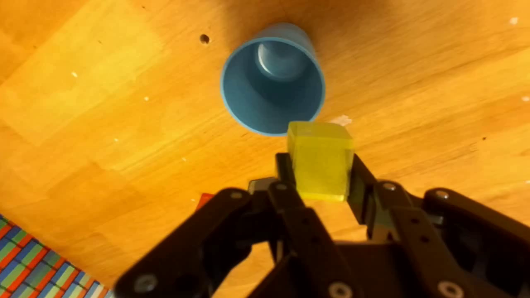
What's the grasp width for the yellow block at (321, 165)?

31 millimetres

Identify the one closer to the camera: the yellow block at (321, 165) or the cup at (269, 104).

the yellow block

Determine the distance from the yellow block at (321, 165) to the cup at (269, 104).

134 millimetres

